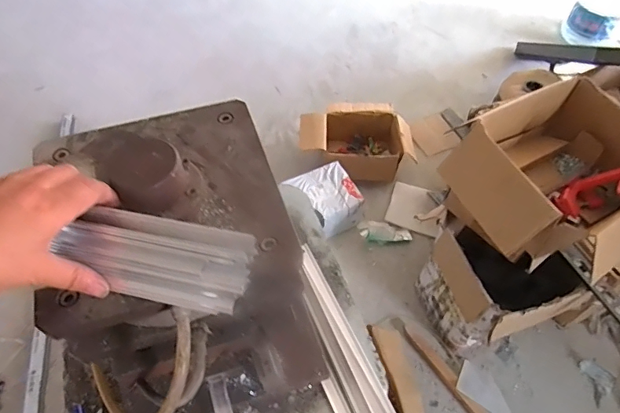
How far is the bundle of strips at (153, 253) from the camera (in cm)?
35.4
